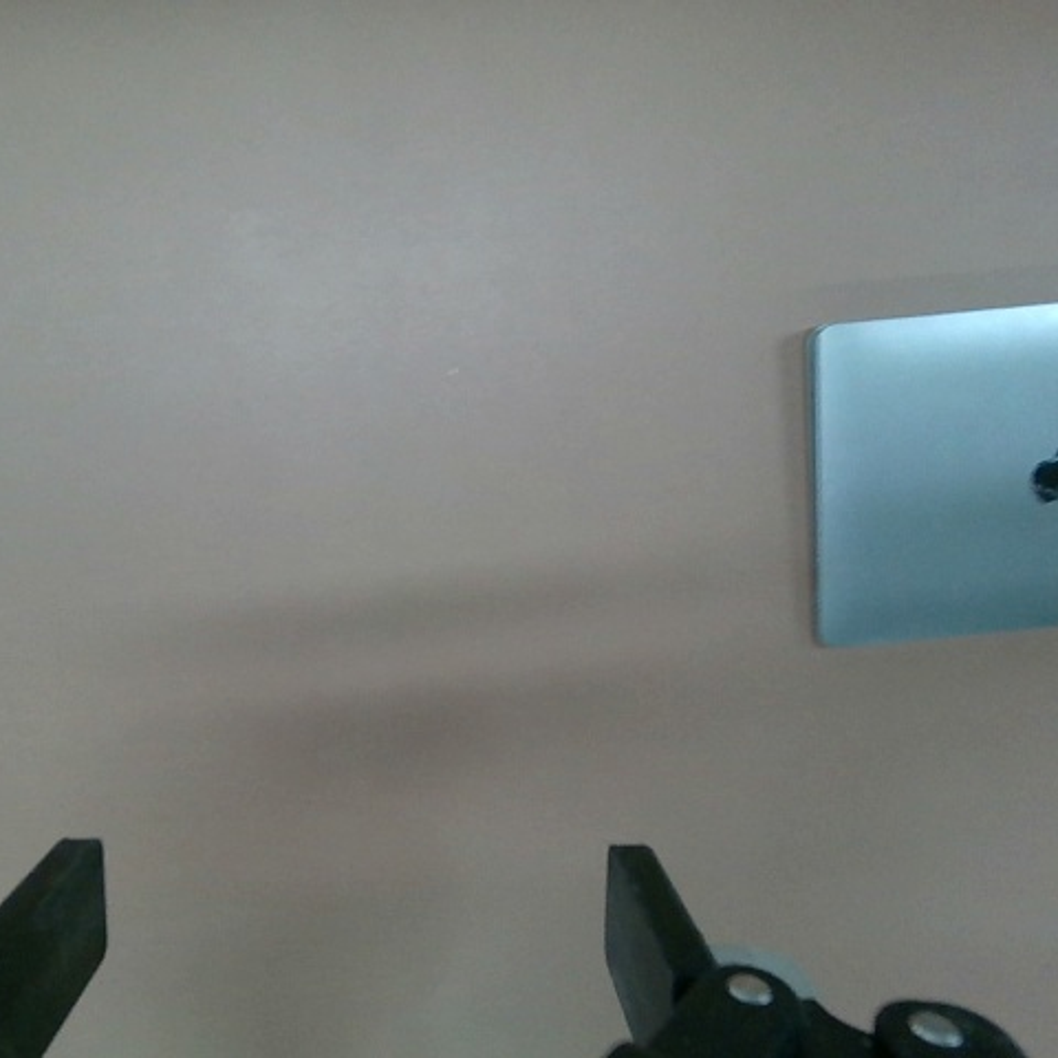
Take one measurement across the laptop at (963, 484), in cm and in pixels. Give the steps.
True span ≈ 20.8 cm
Endpoints: (958, 314), (968, 633)
Span in the image = √((968 − 958)² + (633 − 314)²) = 319 px
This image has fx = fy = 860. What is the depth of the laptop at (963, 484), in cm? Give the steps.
Distance = focal length × true span / span in the image = 860 × 20.8 / 319 = 56.1 cm
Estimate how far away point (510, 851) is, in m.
0.583
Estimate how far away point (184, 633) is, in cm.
56.0
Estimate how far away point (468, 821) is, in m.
0.580
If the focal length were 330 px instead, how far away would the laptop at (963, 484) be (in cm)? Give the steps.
Distance = focal length × true span / span in the image = 330 × 20.8 / 319 = 21.5 cm
